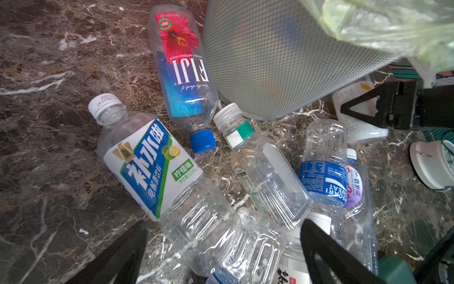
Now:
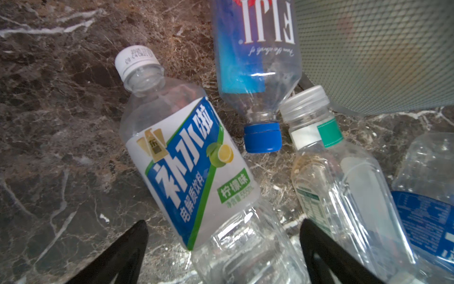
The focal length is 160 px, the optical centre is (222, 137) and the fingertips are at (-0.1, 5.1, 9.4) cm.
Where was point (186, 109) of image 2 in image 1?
[145, 127]
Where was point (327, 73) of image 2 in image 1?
[239, 94]
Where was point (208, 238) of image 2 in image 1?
[169, 205]
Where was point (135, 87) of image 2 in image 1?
[105, 122]
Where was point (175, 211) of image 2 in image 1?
[144, 192]
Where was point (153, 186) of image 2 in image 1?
[127, 180]
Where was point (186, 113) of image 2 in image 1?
[145, 130]
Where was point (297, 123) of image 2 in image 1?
[225, 128]
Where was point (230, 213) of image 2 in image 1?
[182, 187]
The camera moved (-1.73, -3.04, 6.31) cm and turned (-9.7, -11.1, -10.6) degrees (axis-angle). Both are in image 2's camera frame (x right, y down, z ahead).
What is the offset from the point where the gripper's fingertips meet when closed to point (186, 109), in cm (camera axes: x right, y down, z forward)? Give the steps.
In image 1: (145, 127)
Lens distortion: small
Corrected for the turn = (145, 127) rotated by (9.7, 11.1, 10.6) degrees = (184, 90)
Shift in y = 90 - 109 = -19 px
Pixels from centre = 90 - 137 = -47 px
Depth = (focal length × move down - pixels from centre × move ahead) / shift = (160 × (-3.04) - (-47) × 6.31) / (-19) = (-486.4 - (-296.57)) / (-19) = -189.83 / (-19) = 10.0 cm
Right of the camera = (x - centre x) × depth / focal length = (186 - 222) × 10.0 / 160 = -2.2 cm
Down from the camera = (y - centre y) × depth / focal length = (109 - 137) × 10.0 / 160 = -1.8 cm
Offset = (right, down, depth) - fingertips = (-2.2, -1.8, 10.0) - (-0.1, 5.1, 9.4) = (-2.1, -6.9, 0.6) cm
Would the fingertips close on that exact spot? no
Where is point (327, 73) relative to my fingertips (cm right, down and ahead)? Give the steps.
In image 1: (239, 94)
Lens distortion: small
Corrected for the turn = (239, 94) rotated by (9.7, 11.1, 10.6) degrees = (285, 68)
Shift in x = 285 - 327 = -42 px
Pixels from centre = 285 - 222 = 63 px
Depth = (focal length × move right - pixels from centre × move ahead) / shift = (160 × (-1.73) - 63 × 6.31) / (-42) = (-276.8 - 397.53) / (-42) = -674.33 / (-42) = 16.1 cm
Right of the camera ≈ 10.6 cm
Down from the camera ≈ -6.0 cm
Offset = (right, down, depth) - fingertips = (10.6, -6.0, 16.1) - (-0.1, 5.1, 9.4) = (10.7, -11.1, 6.7) cm
Would the fingertips close on that exact spot? no
